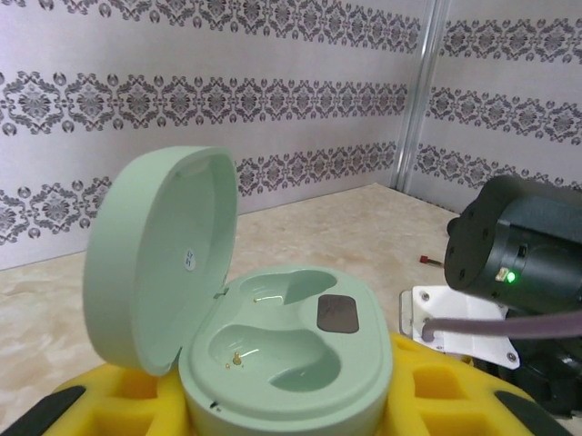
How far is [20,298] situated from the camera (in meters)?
0.41

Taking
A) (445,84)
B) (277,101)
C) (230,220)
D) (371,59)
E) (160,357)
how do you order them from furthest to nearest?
(445,84), (371,59), (277,101), (230,220), (160,357)

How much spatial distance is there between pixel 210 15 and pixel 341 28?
26.8 centimetres

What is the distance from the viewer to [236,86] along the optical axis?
571 mm

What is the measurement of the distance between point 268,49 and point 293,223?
29.5 cm

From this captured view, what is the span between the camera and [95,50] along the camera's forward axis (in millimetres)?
433

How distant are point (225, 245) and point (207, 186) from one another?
1.9cm

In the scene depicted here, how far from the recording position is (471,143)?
78.5 cm

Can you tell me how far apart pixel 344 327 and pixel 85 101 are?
0.49 metres

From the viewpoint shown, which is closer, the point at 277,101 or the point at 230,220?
the point at 230,220

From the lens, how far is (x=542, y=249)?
178 mm

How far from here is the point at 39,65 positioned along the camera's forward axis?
0.41 metres

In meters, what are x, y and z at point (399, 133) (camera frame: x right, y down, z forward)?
(0.284, -0.218, 0.884)

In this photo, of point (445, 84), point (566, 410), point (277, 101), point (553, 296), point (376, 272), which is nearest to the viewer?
point (553, 296)

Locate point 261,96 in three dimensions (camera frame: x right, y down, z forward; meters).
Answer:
(-0.040, -0.211, 0.605)

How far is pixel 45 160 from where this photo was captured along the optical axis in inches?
17.43

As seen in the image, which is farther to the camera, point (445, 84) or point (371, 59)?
point (445, 84)

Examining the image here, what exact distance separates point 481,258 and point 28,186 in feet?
1.63

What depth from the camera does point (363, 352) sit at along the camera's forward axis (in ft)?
0.21

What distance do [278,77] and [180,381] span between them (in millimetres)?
614

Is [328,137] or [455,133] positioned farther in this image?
[455,133]

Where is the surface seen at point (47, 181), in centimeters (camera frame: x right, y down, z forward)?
(-30.3, -5.1, 45.2)

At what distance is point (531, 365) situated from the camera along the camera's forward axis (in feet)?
0.80
